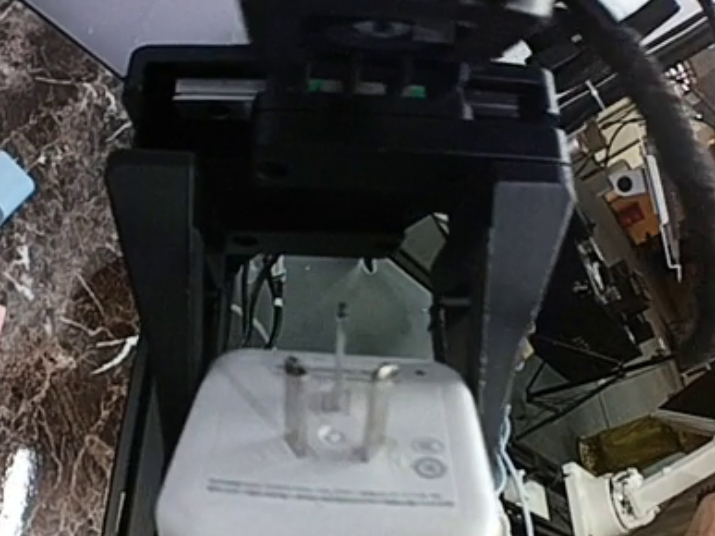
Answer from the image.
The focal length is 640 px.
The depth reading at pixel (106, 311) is 458 mm.
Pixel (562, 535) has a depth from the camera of 921 mm.
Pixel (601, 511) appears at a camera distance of 939 mm.
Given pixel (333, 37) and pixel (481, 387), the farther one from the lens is pixel (481, 387).
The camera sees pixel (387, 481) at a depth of 103 mm.
